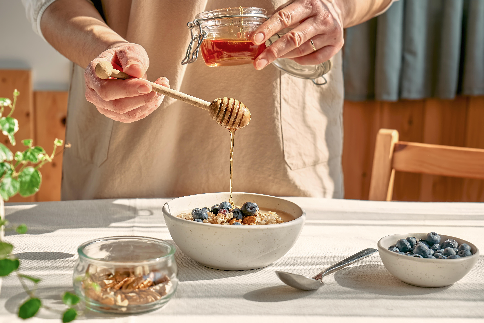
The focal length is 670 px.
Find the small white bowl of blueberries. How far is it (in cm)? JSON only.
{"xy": [427, 258], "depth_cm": 66.2}
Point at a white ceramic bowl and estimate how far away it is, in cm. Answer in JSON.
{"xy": [230, 236], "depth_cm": 66.4}
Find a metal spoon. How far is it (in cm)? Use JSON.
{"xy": [319, 277], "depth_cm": 67.2}
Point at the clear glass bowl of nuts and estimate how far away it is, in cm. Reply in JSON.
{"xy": [126, 273], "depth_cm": 59.0}
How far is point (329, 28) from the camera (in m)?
0.881
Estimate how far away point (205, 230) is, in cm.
66.9
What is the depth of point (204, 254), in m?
0.684
